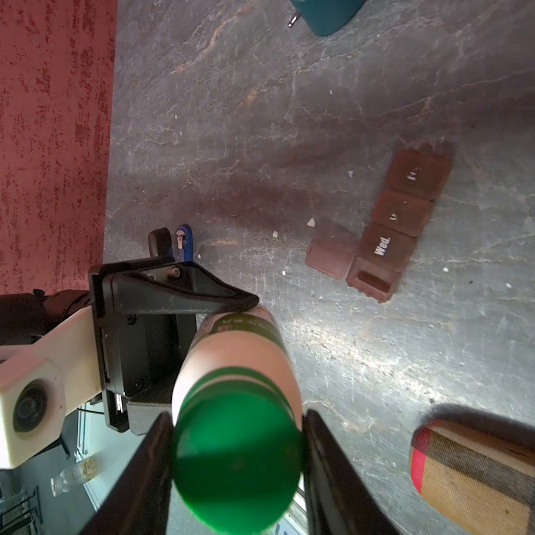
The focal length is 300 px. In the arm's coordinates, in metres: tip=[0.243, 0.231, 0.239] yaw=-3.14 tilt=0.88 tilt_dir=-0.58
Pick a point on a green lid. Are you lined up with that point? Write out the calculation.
Green lid: pixel (239, 441)
Where the gripper would land if lowered vertically: (420, 318)
Offset right in the picture ≈ 0.014 m, ignoring height (the point only appears left of the landing spot because of the viewpoint)
Offset up in the picture ≈ 0.008 m, ignoring height (the point only appears below the landing spot because of the viewpoint)
Picture right, in the arm's axes = (cos(yaw), sin(yaw)) = (cos(-3.14), sin(-3.14)) = (-1.000, -0.002)
Picture up, in the arm's axes = (-sin(yaw), cos(yaw)) = (0.002, -1.000)
Move = offset right * picture right + offset up * picture up = 0.014 * (-1.000, -0.002) + 0.008 * (0.002, -1.000) = (-0.014, -0.008) m
Goal = tip + move = (0.243, 0.231) + (-0.014, -0.008) = (0.229, 0.223) m
Length of the move = sqrt((-0.014)^2 + (-0.008)^2) = 0.016 m
Lined up (within 0.02 m)? 0.016 < 0.02, so yes
